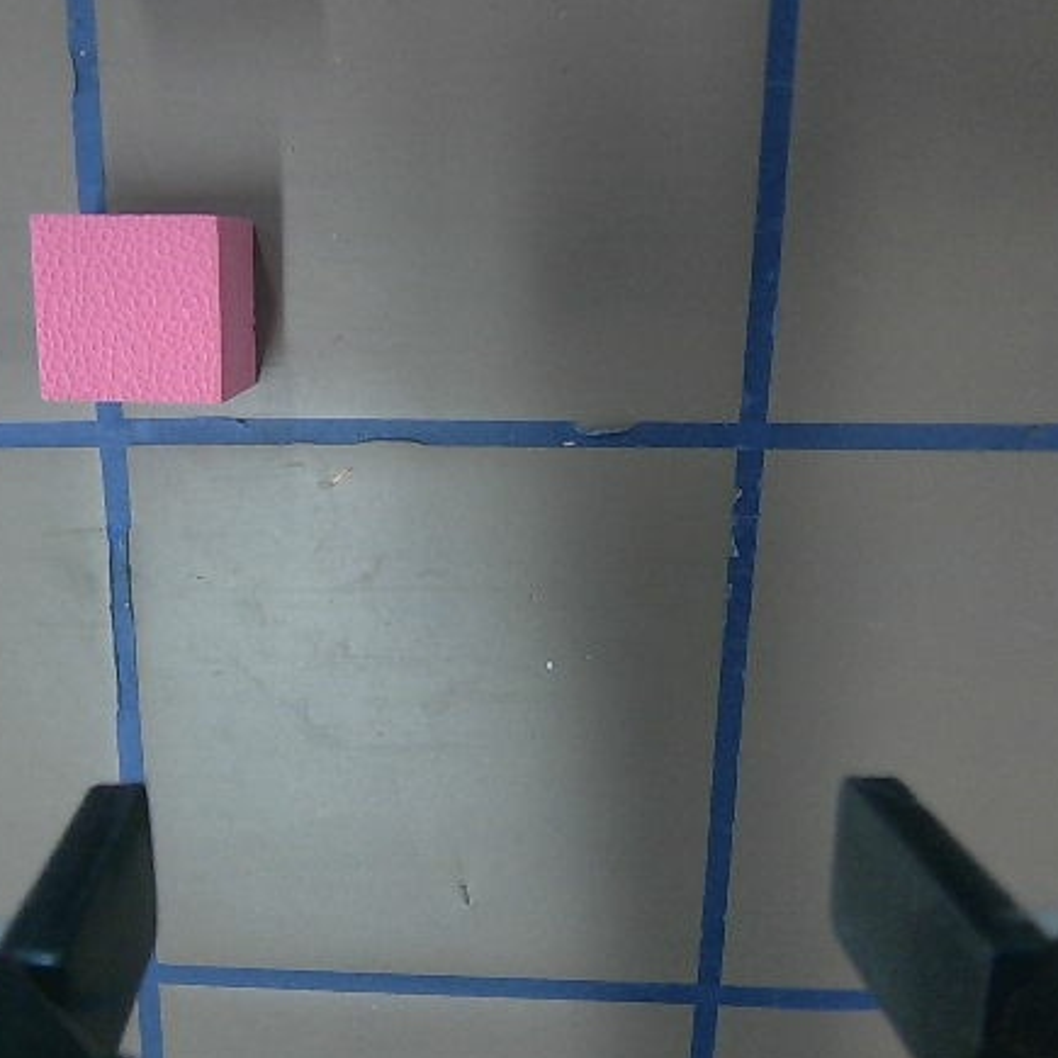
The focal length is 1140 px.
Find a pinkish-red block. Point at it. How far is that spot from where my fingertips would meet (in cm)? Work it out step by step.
Where the fingertips would meet: pixel (493, 798), depth ≈ 15.9 cm
Pinkish-red block: pixel (144, 307), depth ≈ 35.9 cm
Forward = object depth - fingertip depth = 35.9 - 15.9 = 20.0 cm
Right of the fingertips ≈ -9.6 cm
Down from the fingertips ≈ -10.6 cm
Distance = √(forward² + right² + down²) = √(20.0² + (-9.6)² + (-10.6)²) = 24.6 cm
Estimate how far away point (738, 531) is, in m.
0.43
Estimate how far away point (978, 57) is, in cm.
38.0
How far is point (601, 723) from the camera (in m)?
0.45
